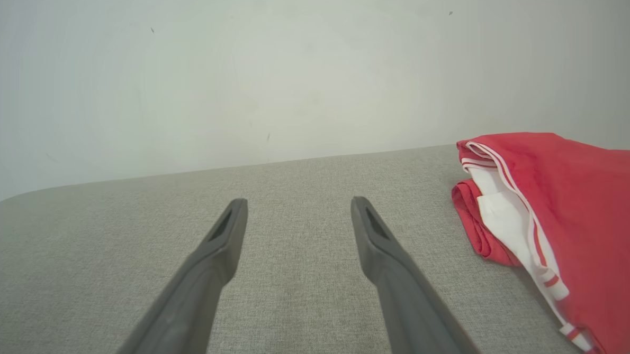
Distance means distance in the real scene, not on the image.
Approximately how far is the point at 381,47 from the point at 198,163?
494 mm

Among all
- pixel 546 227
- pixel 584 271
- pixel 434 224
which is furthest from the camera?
pixel 434 224

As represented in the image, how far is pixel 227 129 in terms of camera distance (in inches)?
24.23

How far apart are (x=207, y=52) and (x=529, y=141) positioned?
1.876 ft

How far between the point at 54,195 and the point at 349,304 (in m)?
0.533

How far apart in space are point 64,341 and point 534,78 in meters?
0.831

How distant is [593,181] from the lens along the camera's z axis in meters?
0.214

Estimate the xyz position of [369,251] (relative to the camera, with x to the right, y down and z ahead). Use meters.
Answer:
(0.018, 0.025, 0.085)

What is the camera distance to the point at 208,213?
31.2 centimetres

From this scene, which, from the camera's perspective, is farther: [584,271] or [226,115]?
[226,115]

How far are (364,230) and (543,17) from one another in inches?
26.74

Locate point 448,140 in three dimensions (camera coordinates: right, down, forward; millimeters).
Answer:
(309, -84, 611)

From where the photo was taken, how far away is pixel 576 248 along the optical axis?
18.7cm

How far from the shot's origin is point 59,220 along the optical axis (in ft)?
1.097

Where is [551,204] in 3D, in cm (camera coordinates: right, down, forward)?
(20.5, 2.4, 21.9)

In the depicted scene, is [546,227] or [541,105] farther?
[541,105]

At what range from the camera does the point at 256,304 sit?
196 millimetres

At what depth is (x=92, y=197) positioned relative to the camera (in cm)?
39.2

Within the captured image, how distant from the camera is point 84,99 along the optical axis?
591mm

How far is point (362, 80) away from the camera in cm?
56.7

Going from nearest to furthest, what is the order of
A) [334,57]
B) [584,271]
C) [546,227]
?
1. [584,271]
2. [546,227]
3. [334,57]

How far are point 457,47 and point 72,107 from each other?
86.9 cm
